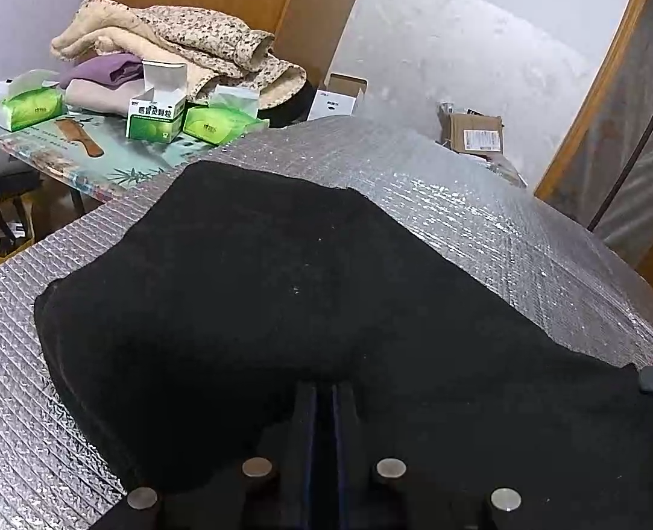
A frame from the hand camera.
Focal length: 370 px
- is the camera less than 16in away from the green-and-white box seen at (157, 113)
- No.
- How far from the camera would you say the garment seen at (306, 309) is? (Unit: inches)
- I'd say 6in.
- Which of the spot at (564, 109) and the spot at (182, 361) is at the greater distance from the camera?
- The spot at (564, 109) is further away.
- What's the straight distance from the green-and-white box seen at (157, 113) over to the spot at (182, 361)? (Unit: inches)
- It's about 23in.
